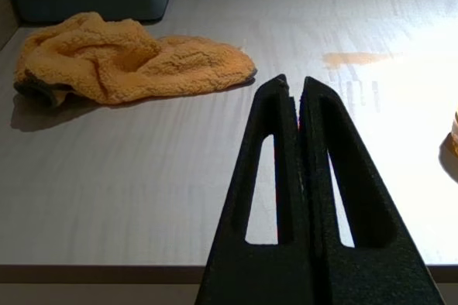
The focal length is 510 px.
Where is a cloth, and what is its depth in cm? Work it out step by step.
Pixel: (91, 57)
Edge pixels: (18, 61), (242, 53)
Span in the image = sqrt((242 - 18)^2 + (61 - 53)^2) = 224 px
Real span ≈ 19.6 cm
Distance from the camera = focal length * real span / span in the image = 510 * 19.6 / 224 = 44.6 cm
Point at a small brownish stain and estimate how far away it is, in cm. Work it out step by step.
Pixel: (335, 59)
Edge pixels: (323, 61), (388, 59)
Span in the image = sqrt((388 - 323)^2 + (61 - 59)^2) = 65 px
Real span ≈ 6.5 cm
Distance from the camera = focal length * real span / span in the image = 510 * 6.5 / 65 = 51.0 cm
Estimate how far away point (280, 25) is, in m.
0.564
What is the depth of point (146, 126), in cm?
43.3
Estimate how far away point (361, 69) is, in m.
0.490
